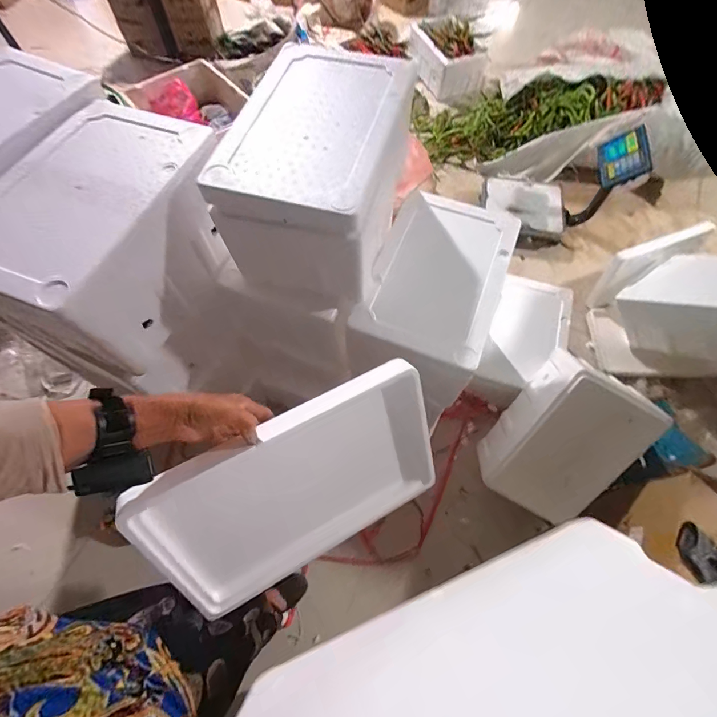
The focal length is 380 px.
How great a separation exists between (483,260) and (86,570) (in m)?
1.383

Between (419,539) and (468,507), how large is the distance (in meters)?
0.178

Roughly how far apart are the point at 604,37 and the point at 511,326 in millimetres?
1879

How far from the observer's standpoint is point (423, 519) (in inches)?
45.62

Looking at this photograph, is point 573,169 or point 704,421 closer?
point 704,421

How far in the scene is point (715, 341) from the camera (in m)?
1.106

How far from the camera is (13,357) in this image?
1466 mm

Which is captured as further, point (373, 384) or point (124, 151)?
point (124, 151)

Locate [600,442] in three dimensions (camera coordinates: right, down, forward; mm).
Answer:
(622, 215, 985)

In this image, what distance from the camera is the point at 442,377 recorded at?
0.725 metres

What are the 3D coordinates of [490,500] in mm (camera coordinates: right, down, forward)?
(386, 414, 1118)

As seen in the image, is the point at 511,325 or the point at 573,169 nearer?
the point at 511,325

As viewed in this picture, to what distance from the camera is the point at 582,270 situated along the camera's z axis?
1561mm

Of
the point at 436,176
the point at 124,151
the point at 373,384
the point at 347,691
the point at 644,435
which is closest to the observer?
the point at 347,691

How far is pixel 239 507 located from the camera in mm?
494

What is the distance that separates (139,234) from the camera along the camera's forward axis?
0.532 metres

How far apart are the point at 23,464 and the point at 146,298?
36.8 cm

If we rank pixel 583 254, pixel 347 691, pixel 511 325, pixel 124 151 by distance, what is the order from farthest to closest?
pixel 583 254, pixel 511 325, pixel 124 151, pixel 347 691

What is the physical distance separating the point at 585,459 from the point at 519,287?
54.5 cm

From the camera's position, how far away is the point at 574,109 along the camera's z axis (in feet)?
5.306

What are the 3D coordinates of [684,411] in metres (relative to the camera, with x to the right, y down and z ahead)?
(1.048, 0.170, 1.230)

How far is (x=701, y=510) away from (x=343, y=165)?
3.038 ft

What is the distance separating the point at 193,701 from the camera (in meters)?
0.416
